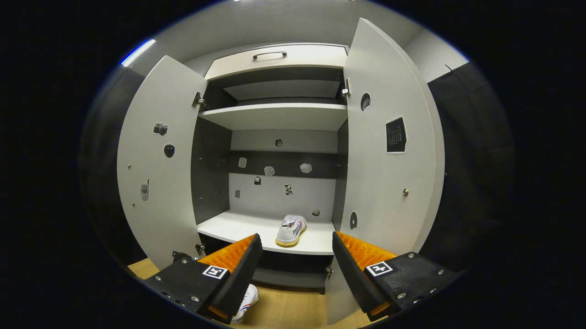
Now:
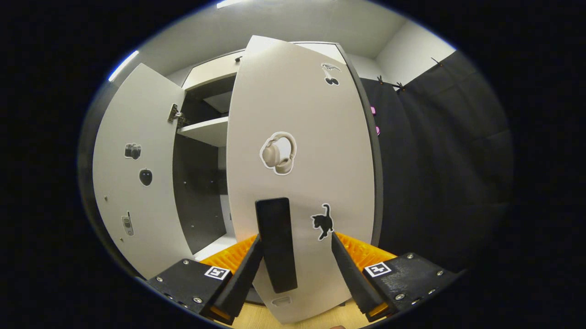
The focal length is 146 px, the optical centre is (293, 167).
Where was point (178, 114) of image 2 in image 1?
[201, 100]
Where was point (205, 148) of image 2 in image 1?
[221, 130]
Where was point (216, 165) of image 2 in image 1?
[229, 146]
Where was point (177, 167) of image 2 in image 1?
[196, 145]
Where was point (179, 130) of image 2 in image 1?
[201, 113]
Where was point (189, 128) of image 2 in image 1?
[210, 112]
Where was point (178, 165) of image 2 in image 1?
[197, 143]
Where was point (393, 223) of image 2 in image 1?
hidden
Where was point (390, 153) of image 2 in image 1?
hidden
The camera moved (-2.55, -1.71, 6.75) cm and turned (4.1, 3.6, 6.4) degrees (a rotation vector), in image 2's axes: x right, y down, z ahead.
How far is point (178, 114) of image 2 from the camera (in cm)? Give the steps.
Match in image 1: (201, 100)
Lens distortion: too large to triangulate
Depth: about 28.5 cm
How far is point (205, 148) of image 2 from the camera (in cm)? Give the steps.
Match in image 1: (221, 130)
Lens distortion: too large to triangulate
Depth: about 46.8 cm
